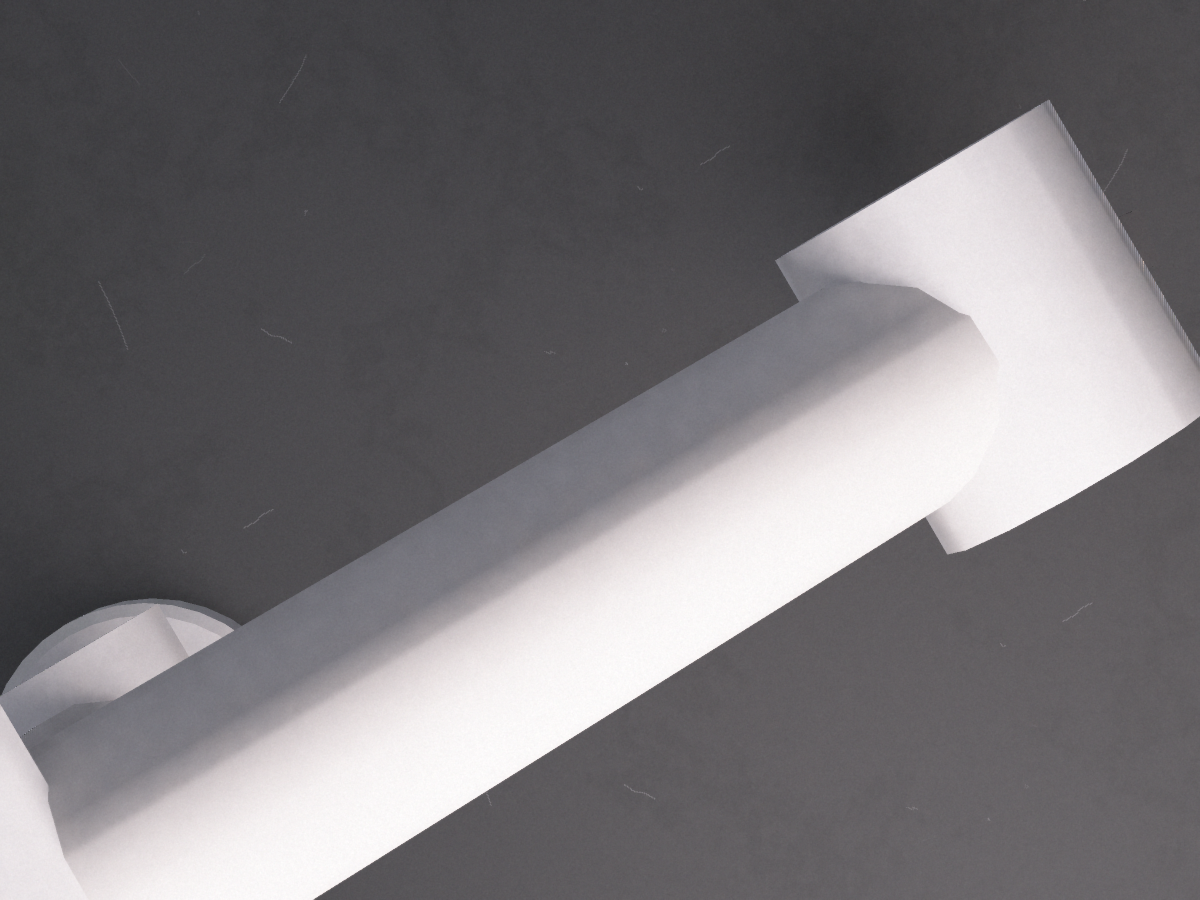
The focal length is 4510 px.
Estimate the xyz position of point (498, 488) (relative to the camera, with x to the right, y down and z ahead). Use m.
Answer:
(-0.025, 0.009, 1.104)

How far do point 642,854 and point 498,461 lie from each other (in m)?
0.15

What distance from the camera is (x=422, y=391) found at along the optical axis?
1569 millimetres

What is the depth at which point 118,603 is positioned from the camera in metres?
1.56

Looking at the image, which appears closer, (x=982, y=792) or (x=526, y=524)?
(x=526, y=524)

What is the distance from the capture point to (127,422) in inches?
61.78

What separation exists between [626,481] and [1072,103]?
0.51m

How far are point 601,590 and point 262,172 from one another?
0.51 m

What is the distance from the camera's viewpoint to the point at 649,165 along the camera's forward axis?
1567 mm

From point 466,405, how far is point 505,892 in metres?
0.17

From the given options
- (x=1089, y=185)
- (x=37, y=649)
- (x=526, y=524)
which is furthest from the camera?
(x=37, y=649)

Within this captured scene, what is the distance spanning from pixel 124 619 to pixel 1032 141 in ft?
1.58

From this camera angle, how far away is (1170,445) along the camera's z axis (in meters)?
1.57

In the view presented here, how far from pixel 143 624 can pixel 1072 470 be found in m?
0.39

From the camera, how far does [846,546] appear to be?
3.726ft

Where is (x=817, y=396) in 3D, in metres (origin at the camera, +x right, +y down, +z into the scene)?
(0.054, -0.013, 1.127)

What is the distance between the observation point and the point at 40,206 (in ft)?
5.14

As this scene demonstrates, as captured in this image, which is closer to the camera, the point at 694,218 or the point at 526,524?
the point at 526,524

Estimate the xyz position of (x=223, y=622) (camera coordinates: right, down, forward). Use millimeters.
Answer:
(-129, 59, 1542)

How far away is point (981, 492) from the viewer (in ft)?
3.81

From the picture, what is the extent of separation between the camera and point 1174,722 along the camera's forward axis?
1572mm

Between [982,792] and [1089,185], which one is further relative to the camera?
[982,792]

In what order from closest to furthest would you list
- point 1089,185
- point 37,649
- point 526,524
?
point 526,524 → point 1089,185 → point 37,649
